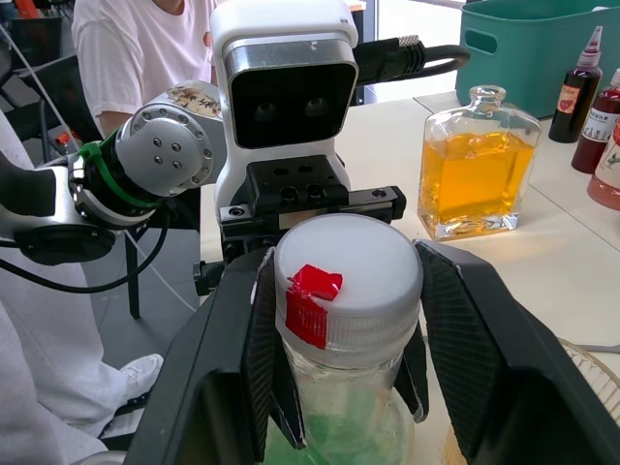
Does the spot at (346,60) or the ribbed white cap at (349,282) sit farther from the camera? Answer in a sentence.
Ranking the spot at (346,60) and the ribbed white cap at (349,282) by depth, the farther comes out as the spot at (346,60).

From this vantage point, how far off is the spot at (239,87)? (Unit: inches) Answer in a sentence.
The spot at (239,87) has a depth from the camera of 4.3 in.

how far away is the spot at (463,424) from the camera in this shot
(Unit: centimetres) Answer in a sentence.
Along the camera's viewing axis, the spot at (463,424) is 7.0 cm out.

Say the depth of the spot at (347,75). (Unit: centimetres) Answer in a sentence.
The spot at (347,75) lies at roughly 11.5 cm from the camera.

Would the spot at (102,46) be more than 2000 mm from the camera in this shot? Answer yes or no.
no

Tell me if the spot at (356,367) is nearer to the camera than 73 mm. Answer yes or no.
no

